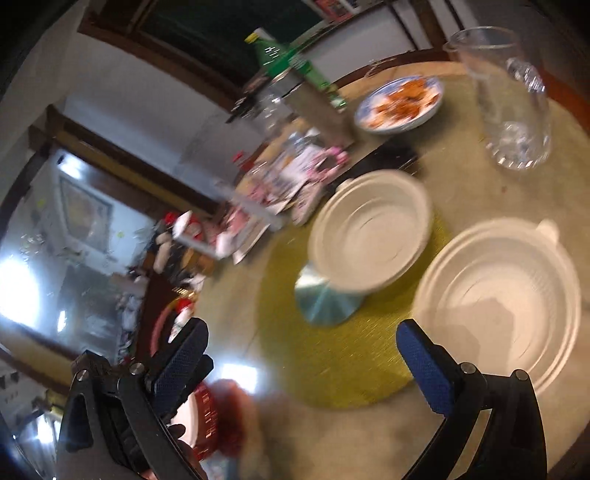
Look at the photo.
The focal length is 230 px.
Prompt: Please tell me the depth of the blue-rimmed food plate at x=399, y=103 as seen from the camera. In mm, please.
Response: I'd say 319 millimeters.

Prompt: How far from the camera would you say pixel x=231, y=158 is, in mm?
Response: Depth: 1693 millimeters.

Prompt: Estimate how far from the lens pixel x=232, y=129 is. In mm, please.
Response: It's 1460 millimeters away.

Prompt: The blue-rimmed food plate at x=399, y=103 is how far from pixel x=168, y=379, in mm?
Response: Around 469 millimeters.

